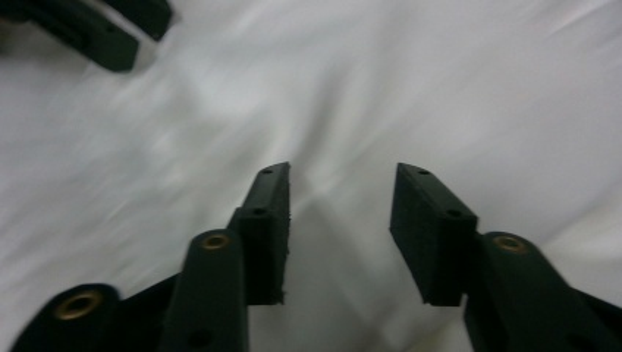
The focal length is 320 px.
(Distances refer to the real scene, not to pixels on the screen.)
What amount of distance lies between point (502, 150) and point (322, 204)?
91 mm

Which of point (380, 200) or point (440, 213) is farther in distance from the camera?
point (380, 200)

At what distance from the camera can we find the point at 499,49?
0.191 m

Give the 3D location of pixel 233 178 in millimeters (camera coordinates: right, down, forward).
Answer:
(-40, 1, 165)

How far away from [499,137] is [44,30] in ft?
0.727

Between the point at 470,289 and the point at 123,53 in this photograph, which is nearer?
the point at 470,289

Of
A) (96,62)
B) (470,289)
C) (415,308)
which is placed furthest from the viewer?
(96,62)

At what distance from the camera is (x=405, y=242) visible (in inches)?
3.67

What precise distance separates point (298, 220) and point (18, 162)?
0.539 feet

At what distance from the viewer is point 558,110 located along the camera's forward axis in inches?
6.44

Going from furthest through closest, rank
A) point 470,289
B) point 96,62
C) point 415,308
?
point 96,62 > point 415,308 > point 470,289

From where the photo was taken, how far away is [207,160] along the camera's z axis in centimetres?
17.1

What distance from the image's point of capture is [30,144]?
184 mm

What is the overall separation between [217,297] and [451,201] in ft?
0.191

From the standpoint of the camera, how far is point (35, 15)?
0.141m

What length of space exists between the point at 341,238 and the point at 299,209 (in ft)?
0.077

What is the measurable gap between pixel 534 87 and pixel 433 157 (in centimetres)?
7.6

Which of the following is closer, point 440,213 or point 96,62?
point 440,213

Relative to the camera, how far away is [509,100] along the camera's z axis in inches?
6.66

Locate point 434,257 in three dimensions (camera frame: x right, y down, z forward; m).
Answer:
(0.030, 0.019, 0.076)

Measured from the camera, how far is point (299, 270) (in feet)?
0.452

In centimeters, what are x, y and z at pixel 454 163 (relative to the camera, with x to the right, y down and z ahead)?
(6.9, -0.6, 15.2)

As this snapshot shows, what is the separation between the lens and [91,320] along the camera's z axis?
53 millimetres
